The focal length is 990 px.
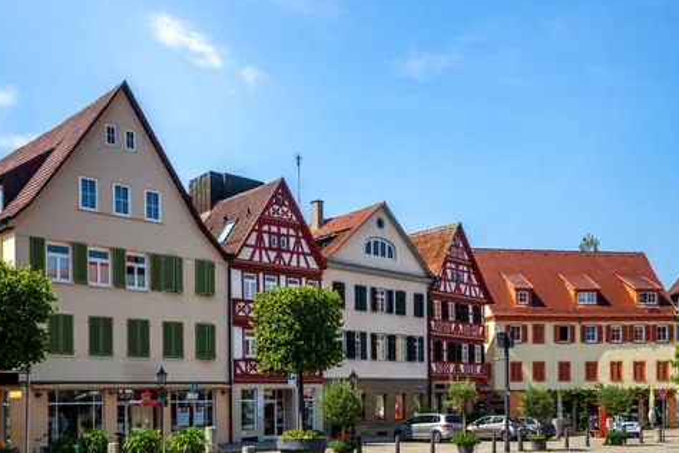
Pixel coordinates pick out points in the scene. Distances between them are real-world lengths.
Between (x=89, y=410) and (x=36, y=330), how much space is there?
1401 centimetres

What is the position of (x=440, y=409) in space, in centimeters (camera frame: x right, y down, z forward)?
(565, 1022, 5548)

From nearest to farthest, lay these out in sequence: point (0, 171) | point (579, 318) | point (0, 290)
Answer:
point (0, 290) < point (0, 171) < point (579, 318)

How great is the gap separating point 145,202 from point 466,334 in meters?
24.7

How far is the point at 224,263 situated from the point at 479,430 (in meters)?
14.4

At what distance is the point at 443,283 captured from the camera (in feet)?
186

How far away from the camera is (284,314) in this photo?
96.7 feet

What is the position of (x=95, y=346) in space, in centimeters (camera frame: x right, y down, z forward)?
(-928, 455, 3778)

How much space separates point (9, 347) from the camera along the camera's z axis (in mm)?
24073

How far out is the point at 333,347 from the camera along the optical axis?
98.3 feet

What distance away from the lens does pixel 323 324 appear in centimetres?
2985

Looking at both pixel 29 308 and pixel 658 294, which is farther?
pixel 658 294

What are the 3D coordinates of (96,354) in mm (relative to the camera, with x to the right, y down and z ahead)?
(-9221, 4870, 37749)

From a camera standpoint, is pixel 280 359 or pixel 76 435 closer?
pixel 280 359

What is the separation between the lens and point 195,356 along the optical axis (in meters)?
41.8

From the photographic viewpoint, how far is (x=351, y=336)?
49889 millimetres

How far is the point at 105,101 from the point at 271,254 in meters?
10.9

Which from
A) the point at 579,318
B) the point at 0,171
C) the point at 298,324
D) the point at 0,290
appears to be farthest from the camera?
the point at 579,318

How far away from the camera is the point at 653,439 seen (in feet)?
153

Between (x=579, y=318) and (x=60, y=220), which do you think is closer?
(x=60, y=220)

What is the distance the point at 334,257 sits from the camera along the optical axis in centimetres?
4968

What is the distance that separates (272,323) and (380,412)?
23.4m

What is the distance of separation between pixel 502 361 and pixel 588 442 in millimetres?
22721
